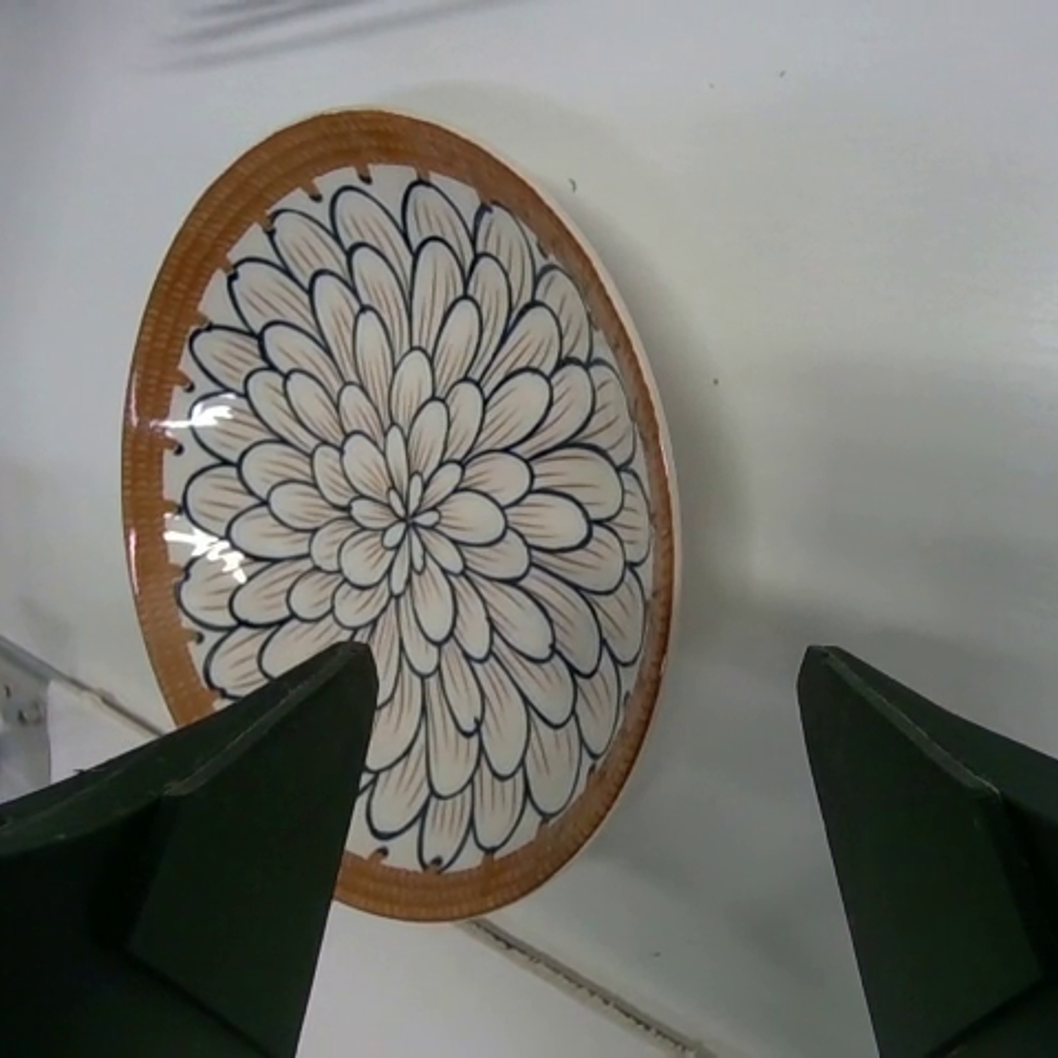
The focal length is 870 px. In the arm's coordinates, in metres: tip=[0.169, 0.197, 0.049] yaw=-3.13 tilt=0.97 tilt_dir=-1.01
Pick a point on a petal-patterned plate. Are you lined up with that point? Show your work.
Petal-patterned plate: at (395, 446)
Spot straight below the gripper: (653, 644)
Offset right in the image ≈ -0.098 m
Offset up in the image ≈ 0.040 m
Image right, in the arm's axes = (cos(yaw), sin(yaw)) = (cos(-3.13), sin(-3.13)) = (-1.000, -0.012)
Image up, in the arm's axes = (-sin(yaw), cos(yaw)) = (0.012, -1.000)
Move = offset right · image right + offset up · image up = -0.098 · (-1.000, -0.012) + 0.040 · (0.012, -1.000) = (0.098, -0.039) m
Target = tip + move = (0.169, 0.197) + (0.098, -0.039) = (0.267, 0.158) m
Distance to move = √(0.098² + (-0.039)²) = 0.105 m
Lined up (within 0.02 m)? 0.105 ≥ 0.02, so no
